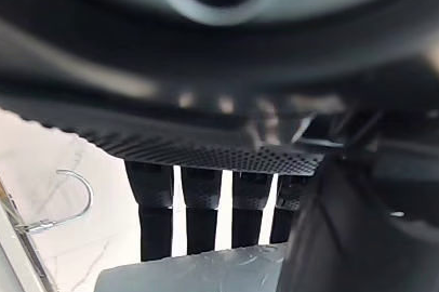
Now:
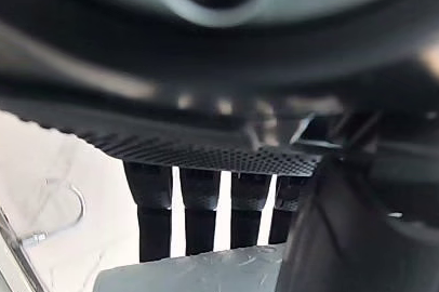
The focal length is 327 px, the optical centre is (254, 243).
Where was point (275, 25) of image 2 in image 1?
on the gripper
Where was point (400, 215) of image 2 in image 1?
on the gripper
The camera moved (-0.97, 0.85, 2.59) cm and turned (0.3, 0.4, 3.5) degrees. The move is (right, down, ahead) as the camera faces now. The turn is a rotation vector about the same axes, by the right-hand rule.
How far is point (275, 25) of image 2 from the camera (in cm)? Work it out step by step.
In image 1: it moves with the camera, so can't triangulate
Depth by eye ≈ 4.6 cm
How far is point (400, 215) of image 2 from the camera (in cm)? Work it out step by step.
In image 1: it moves with the camera, so can't triangulate
Depth by eye ≈ 5.6 cm
